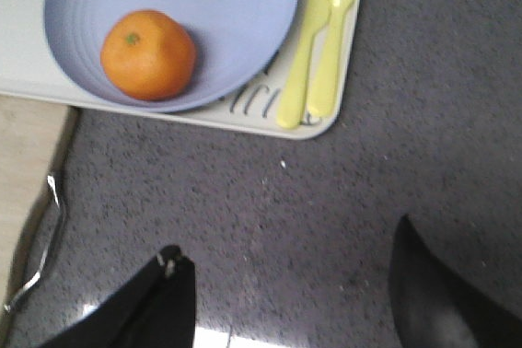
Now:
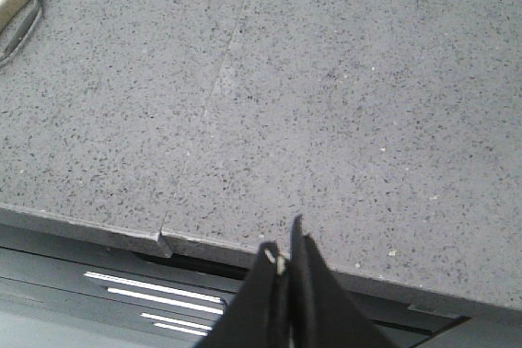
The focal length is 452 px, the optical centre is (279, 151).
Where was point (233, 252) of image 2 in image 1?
out of view
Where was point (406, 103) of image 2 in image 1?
hidden
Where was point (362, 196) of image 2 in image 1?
out of view
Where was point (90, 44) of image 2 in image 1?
[118, 250]
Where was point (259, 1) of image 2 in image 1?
[278, 185]
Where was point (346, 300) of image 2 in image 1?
on the gripper
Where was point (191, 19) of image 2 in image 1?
[212, 214]
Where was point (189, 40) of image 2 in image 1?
[211, 242]
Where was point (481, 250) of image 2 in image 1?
out of view
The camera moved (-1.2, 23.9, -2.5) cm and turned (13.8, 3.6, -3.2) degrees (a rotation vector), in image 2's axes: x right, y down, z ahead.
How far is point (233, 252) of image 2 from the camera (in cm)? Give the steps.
Match in image 1: out of view, so can't triangulate
Depth: about 27.7 cm
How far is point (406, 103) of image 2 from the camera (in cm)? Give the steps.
Match in image 1: hidden, so can't triangulate
Depth: about 32.7 cm
